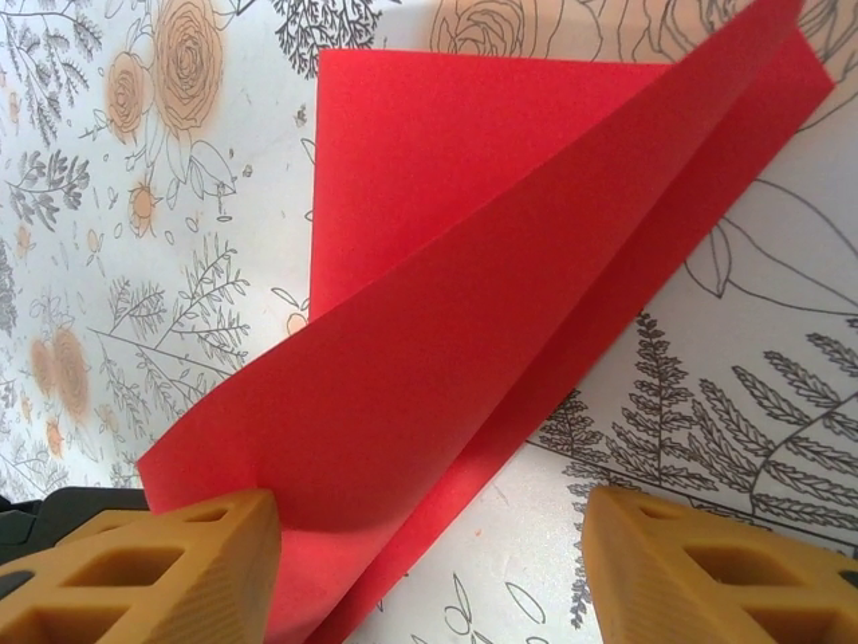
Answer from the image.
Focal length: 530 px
> In the wrist image, what vertical offset does the red paper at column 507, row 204 have from the end effector's pointing axis?
0.05 meters up
> How far must the arm move sideways so the gripper is aligned with the red paper?
0.01 meters to the right
